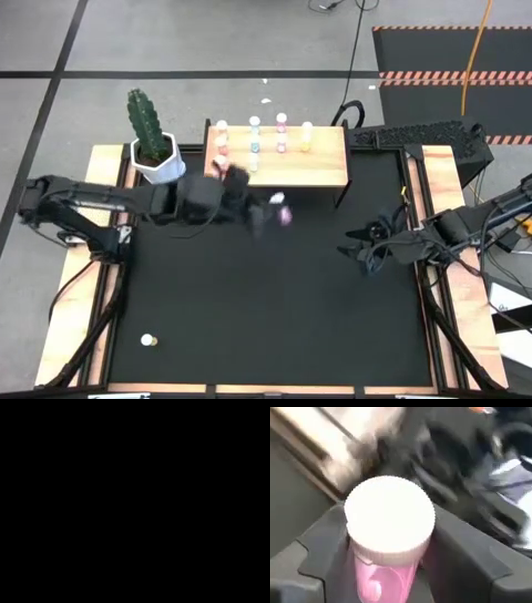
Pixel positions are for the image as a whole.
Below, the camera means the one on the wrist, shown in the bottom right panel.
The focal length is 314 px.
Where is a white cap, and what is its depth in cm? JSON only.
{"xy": [389, 516], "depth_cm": 9.2}
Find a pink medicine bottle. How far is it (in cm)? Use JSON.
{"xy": [384, 578], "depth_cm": 9.4}
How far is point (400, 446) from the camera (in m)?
0.337
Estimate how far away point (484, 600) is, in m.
0.062
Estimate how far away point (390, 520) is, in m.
0.091
